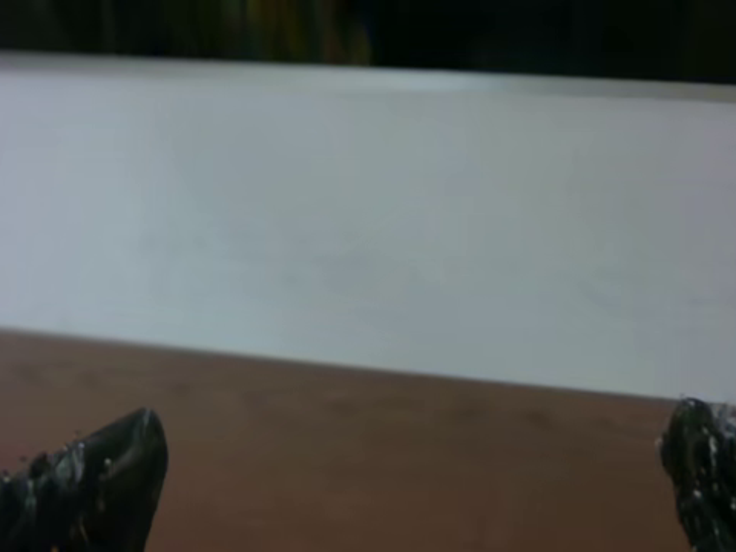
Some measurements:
Range to the spot at pixel (699, 103) (cm)?
Answer:
about 51.2 cm
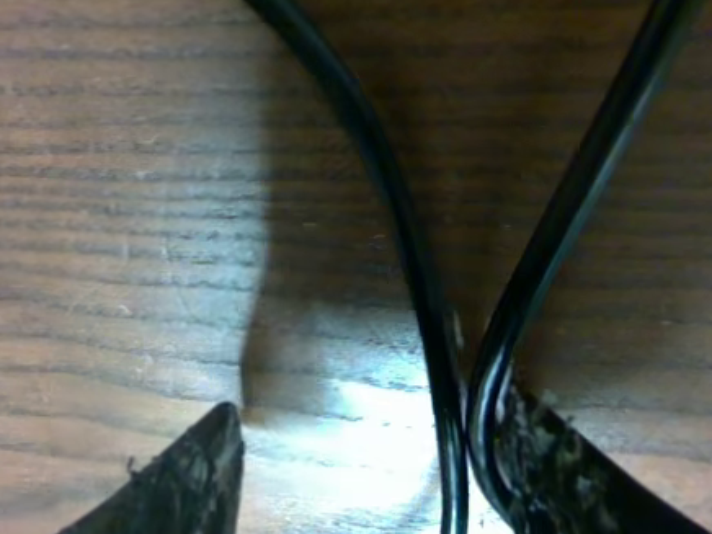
Range to the spot at pixel (79, 198) (cm)?
Answer:
about 8.9 cm
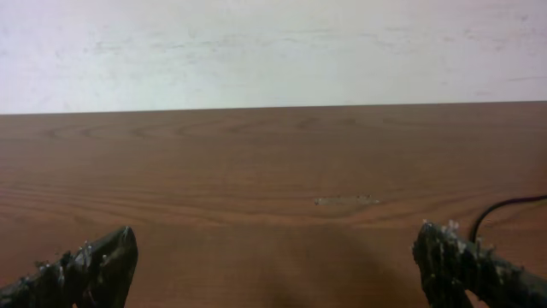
Range to the spot at pixel (326, 251) (cm)?
Answer:
about 29.1 cm
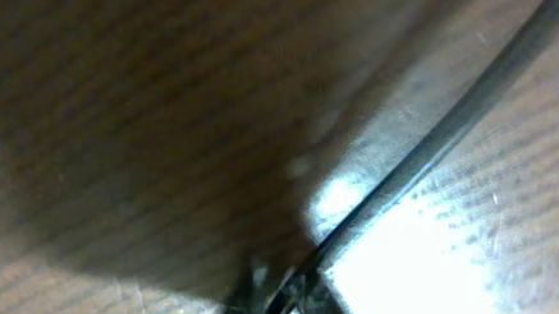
Range to the spot at pixel (83, 55) (cm)?
Answer:
about 7.1 cm
